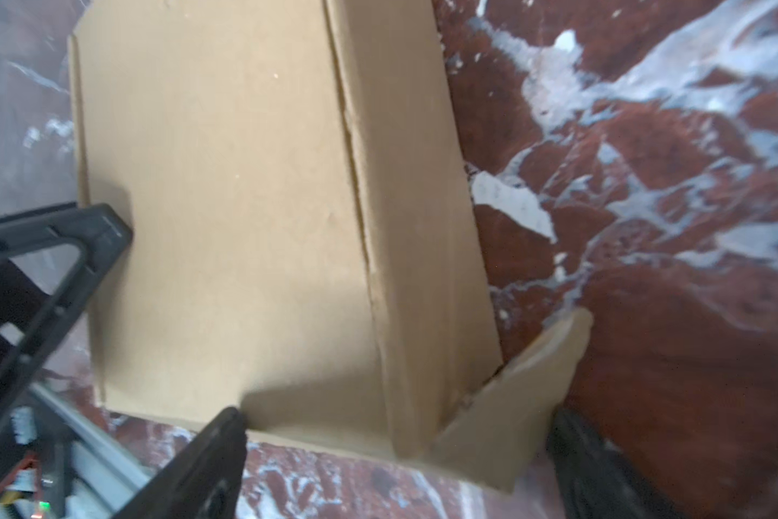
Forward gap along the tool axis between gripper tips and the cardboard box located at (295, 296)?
Approximately 0.5 cm
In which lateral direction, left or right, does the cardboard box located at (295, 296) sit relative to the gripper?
Left
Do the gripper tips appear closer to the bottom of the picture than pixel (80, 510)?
No
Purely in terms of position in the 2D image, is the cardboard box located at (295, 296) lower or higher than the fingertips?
Higher
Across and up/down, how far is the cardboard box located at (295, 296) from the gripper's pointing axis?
2.3 cm to the left, then 3.4 cm up
